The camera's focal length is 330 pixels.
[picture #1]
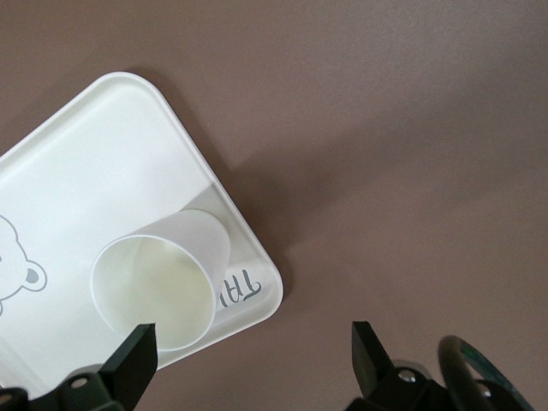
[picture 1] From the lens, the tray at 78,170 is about 265 millimetres away.
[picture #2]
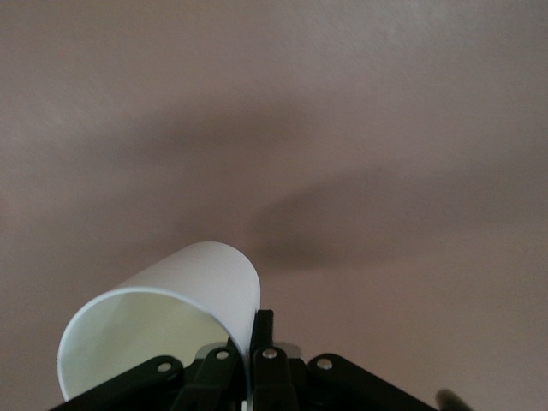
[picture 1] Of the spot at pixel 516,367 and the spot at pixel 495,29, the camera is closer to the spot at pixel 495,29.
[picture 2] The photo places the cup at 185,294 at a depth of 121 millimetres.
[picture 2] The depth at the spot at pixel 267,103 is 220 millimetres.
